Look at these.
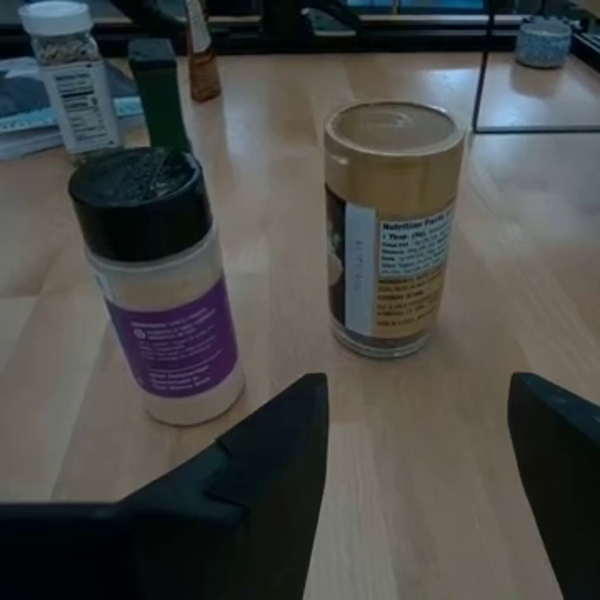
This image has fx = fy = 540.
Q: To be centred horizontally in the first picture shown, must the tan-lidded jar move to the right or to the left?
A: Left
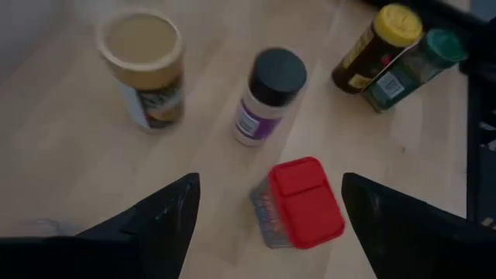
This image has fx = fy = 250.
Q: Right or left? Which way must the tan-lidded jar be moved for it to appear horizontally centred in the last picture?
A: Right
